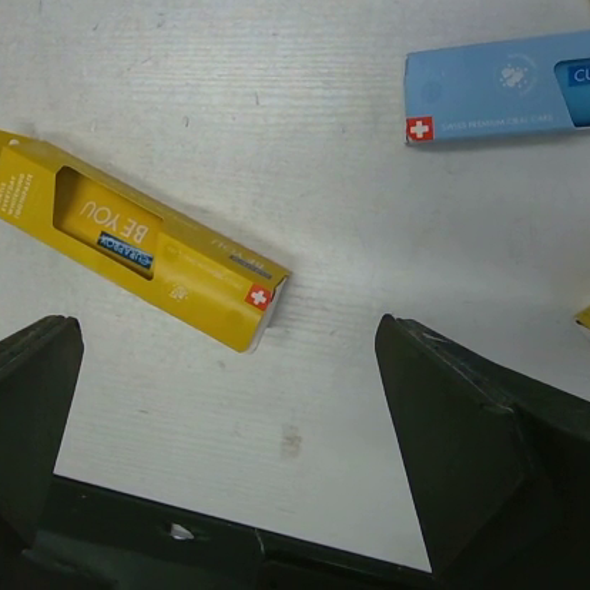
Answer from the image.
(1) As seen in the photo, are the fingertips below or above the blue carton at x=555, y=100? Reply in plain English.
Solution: In the photo, the fingertips are below the blue carton at x=555, y=100.
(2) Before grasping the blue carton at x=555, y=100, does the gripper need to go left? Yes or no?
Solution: no
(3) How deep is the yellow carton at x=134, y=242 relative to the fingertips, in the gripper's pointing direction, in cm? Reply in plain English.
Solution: Along the tool axis, the yellow carton at x=134, y=242 sits beyond the tool tip by 10.1 centimeters.
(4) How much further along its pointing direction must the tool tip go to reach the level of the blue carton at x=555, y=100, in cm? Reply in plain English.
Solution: Depth-wise, along the approach, the blue carton at x=555, y=100 lies in front of the fingers by 9.9 centimeters.
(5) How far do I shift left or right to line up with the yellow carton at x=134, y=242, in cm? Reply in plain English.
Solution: The TCP must translate sideways to align with the yellow carton at x=134, y=242, by 4.4 centimeters left.
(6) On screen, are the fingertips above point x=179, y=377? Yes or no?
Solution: Yes.
